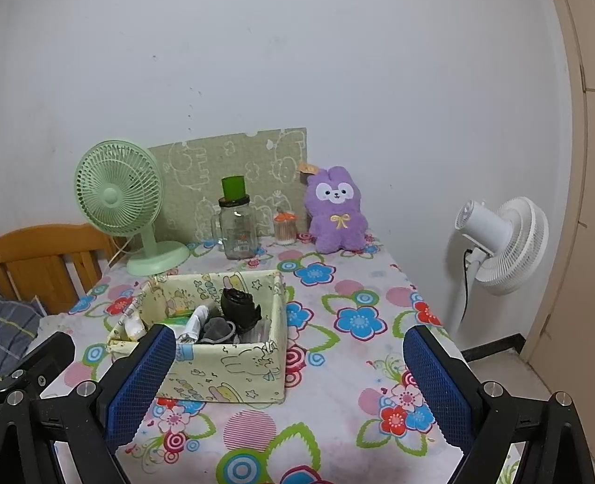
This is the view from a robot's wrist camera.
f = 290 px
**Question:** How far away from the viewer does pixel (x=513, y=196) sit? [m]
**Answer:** Estimated at 0.801 m.

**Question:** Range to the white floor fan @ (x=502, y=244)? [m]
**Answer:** The white floor fan @ (x=502, y=244) sits about 0.633 m away.

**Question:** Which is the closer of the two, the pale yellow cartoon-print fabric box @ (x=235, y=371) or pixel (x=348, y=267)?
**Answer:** Pretty sure it's the pale yellow cartoon-print fabric box @ (x=235, y=371).

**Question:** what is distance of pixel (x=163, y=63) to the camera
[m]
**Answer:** Around 0.594 m.

